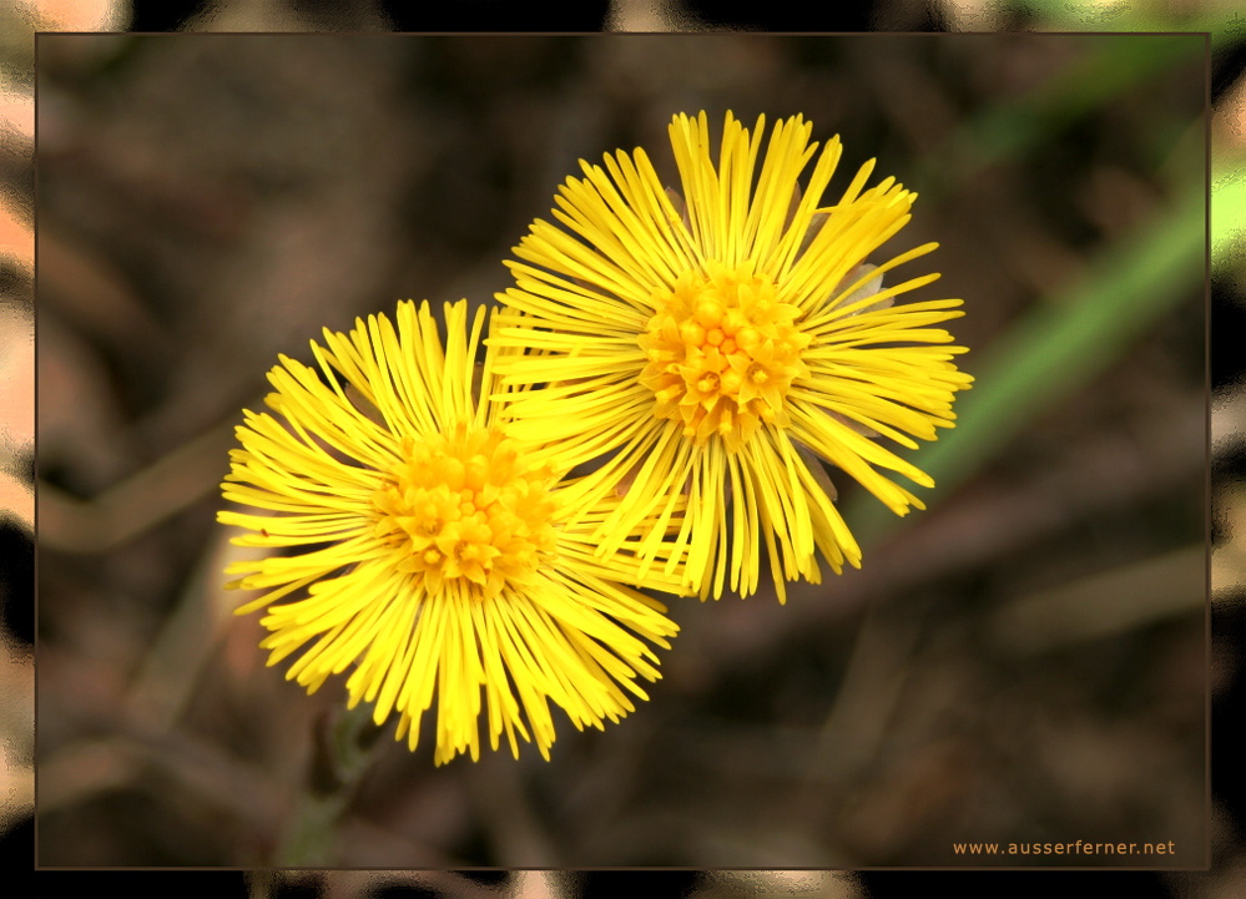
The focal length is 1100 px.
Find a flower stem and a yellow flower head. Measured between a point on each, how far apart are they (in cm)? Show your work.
Flower stem: pixel (328, 787), depth ≈ 6.1 cm
Yellow flower head: pixel (726, 348), depth ≈ 5.0 cm
Gap across the image ≈ 3.1 cm
Depth gap = 6.1 − 5.0 = 1.1 cm
Distance = √(gap across the image² + depth gap²) = √(3.1² + 1.1²) = 3.3 cm
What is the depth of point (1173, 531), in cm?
6.4
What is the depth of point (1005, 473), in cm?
6.9
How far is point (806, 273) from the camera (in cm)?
5.2
